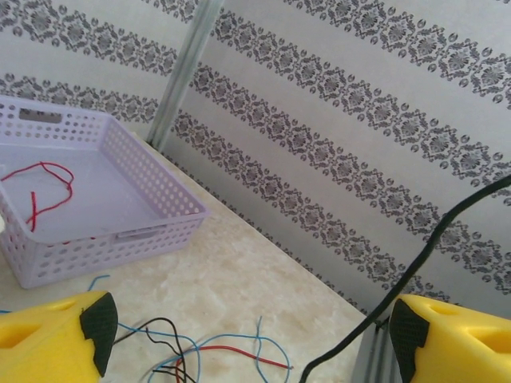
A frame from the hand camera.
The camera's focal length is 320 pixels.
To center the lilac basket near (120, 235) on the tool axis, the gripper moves 15.5 cm to the left and 13.3 cm down.
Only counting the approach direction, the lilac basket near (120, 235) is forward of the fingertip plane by 23.8 cm.
